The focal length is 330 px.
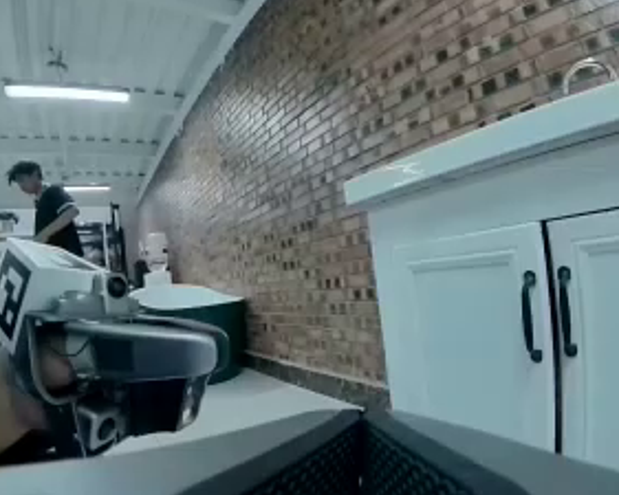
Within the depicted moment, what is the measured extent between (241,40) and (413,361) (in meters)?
2.597

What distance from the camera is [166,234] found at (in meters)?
4.693

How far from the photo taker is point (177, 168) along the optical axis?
398.2 cm

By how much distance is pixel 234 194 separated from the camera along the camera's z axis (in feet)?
8.165

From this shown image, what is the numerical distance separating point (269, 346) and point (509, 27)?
211.3cm

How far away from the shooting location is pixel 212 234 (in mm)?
2971

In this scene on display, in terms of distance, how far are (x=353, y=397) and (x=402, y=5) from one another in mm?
1701

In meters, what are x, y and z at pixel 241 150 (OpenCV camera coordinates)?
(-0.497, -0.690, 2.347)

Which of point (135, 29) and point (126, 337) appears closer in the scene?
point (126, 337)

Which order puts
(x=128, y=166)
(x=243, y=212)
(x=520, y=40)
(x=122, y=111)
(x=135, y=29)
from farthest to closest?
(x=128, y=166) > (x=122, y=111) > (x=135, y=29) > (x=243, y=212) > (x=520, y=40)

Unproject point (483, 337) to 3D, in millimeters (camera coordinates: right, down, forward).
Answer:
(272, 145, 471)

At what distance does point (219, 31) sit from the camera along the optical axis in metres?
2.728

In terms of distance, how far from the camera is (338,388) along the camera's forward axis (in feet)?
5.176

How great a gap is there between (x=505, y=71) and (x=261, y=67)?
1675 millimetres

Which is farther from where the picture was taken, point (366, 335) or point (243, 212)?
point (243, 212)

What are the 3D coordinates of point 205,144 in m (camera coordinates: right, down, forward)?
(-0.970, -0.950, 3.008)

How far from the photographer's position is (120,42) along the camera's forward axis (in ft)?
9.218

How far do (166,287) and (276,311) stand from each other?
5.746 feet

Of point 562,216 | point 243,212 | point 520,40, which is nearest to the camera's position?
point 562,216

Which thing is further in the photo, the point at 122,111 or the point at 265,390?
the point at 122,111

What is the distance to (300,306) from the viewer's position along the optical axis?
182.0cm

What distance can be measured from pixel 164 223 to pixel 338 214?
400.4cm

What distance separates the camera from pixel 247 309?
2.430 meters
